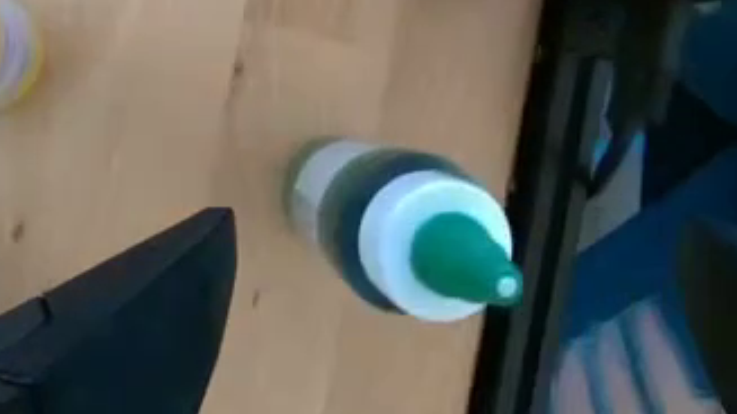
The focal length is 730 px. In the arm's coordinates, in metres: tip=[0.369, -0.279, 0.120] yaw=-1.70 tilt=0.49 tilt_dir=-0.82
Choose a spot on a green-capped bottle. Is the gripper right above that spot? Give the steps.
Green-capped bottle: pixel (402, 232)
Spot straight below the gripper: (389, 221)
Offset right in the picture ≈ 0.001 m
Offset up in the picture ≈ -0.002 m
Picture right, in the arm's axes = (cos(yaw), sin(yaw)) = (cos(-1.70), sin(-1.70)) = (-0.129, -0.992)
Picture up, in the arm's axes = (-sin(yaw), cos(yaw)) = (0.992, -0.129)
Move = offset right × picture right + offset up × picture up = 0.001 × (-0.129, -0.992) + (-0.002) × (0.992, -0.129) = (-0.002, -0.001) m
Target = tip + move = (0.369, -0.279) + (-0.002, -0.001) = (0.367, -0.280) m
Distance to move = √((-0.002)² + (-0.001)²) = 0.002 m
Lined up (within 0.02 m)? 0.002 < 0.02, so yes
